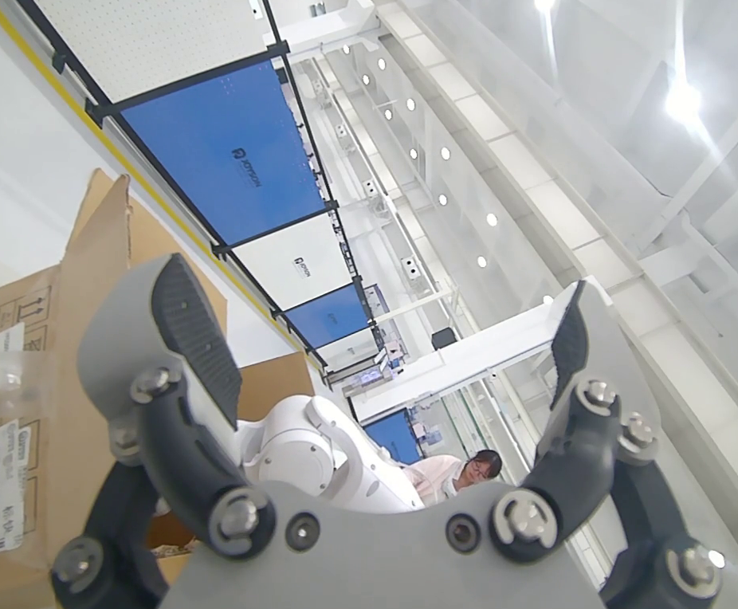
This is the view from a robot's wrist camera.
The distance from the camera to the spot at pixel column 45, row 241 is 1.43 metres.
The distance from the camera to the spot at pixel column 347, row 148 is 11.07 metres.
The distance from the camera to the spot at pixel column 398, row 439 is 8.72 metres.
